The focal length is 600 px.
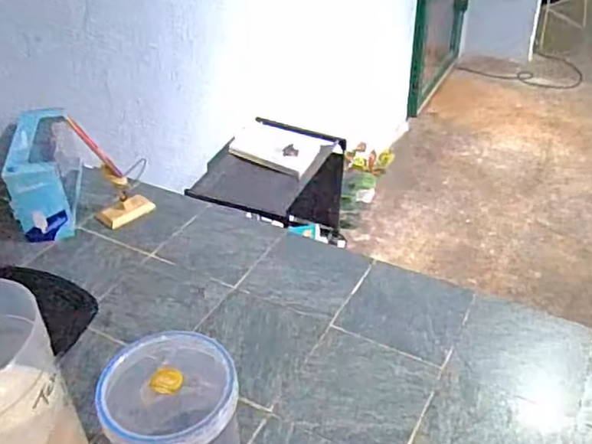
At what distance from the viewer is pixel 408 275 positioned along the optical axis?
2.852ft

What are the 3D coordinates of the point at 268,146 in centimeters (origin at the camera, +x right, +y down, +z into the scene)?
(-7.7, -20.9, 167.3)

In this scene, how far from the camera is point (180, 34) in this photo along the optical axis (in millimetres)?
1439

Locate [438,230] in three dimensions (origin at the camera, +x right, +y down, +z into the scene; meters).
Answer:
(0.631, 0.036, 2.669)

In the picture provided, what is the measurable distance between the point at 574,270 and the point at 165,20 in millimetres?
1811

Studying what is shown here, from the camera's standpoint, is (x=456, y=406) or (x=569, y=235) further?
(x=569, y=235)

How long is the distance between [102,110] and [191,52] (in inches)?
12.85

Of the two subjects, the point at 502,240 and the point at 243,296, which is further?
the point at 502,240

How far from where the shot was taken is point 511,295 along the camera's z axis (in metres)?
2.28

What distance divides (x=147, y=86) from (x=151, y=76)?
2.6 centimetres

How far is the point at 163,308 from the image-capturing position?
2.706 feet

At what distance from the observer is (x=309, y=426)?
0.66m

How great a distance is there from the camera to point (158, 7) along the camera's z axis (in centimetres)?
135.8

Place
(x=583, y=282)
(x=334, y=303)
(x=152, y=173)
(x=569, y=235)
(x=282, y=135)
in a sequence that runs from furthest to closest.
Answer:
(x=569, y=235) > (x=583, y=282) > (x=282, y=135) > (x=152, y=173) > (x=334, y=303)

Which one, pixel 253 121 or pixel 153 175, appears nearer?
pixel 153 175

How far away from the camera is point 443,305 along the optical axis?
811 mm

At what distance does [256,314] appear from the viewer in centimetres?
80.2

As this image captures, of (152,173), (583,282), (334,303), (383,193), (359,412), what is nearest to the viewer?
(359,412)

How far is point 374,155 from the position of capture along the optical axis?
2777 millimetres

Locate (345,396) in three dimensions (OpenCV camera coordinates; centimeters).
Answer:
(5.7, 20.0, 69.0)

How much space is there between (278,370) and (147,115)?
852 millimetres

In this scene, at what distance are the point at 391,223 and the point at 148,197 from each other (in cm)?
178.5

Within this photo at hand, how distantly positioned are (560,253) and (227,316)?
6.612 ft
